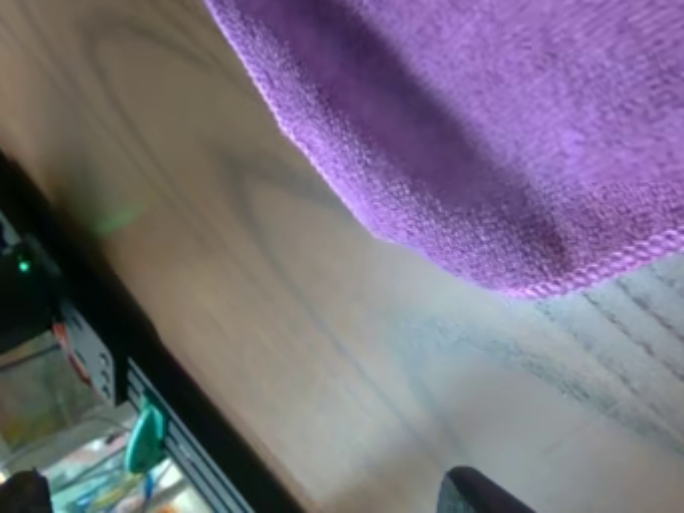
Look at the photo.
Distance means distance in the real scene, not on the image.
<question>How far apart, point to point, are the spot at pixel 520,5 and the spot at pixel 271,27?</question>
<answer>0.069 meters</answer>
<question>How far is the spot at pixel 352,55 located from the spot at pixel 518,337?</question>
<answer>0.092 meters</answer>
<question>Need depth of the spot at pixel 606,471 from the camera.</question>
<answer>0.190 meters</answer>
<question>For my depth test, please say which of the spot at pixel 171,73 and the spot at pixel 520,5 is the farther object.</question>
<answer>the spot at pixel 171,73</answer>
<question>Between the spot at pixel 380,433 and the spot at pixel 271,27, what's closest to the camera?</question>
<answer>the spot at pixel 271,27</answer>
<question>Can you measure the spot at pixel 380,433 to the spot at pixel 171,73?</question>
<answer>0.169 meters</answer>
